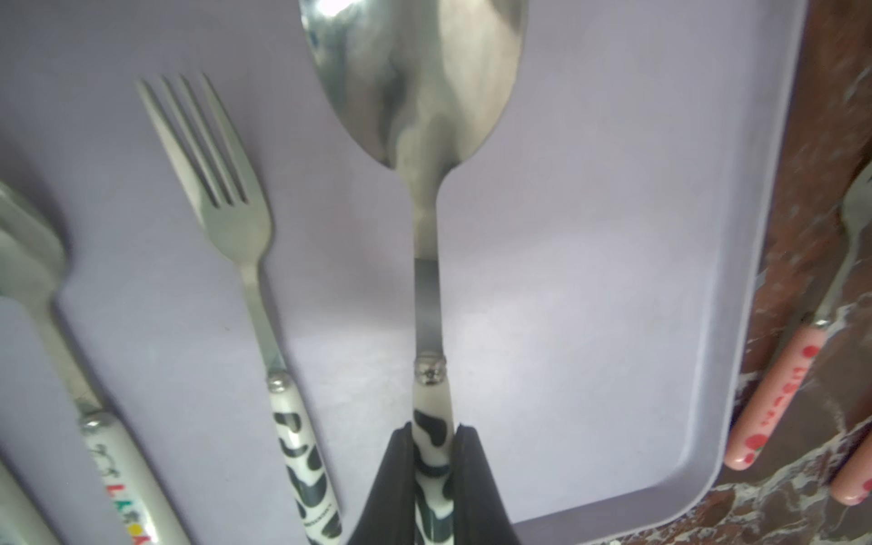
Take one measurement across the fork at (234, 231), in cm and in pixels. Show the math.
True size: about 16.5 cm
Edges: (178, 81), (336, 502)
Size in the image = sqrt((336 - 178)^2 + (502 - 81)^2) = 450 px
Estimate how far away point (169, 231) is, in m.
0.104
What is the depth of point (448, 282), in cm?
12.1
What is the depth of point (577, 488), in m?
0.159
